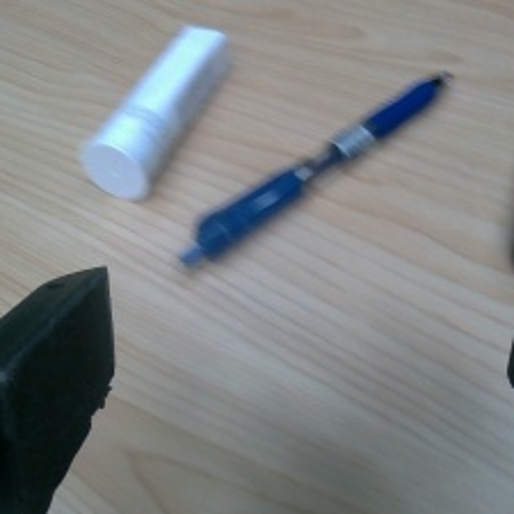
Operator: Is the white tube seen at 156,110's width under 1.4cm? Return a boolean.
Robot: false
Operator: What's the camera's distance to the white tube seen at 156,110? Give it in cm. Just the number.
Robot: 18.7
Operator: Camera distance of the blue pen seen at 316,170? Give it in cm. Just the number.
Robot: 18.6
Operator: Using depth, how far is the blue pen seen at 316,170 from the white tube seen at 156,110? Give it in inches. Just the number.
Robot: 2.5
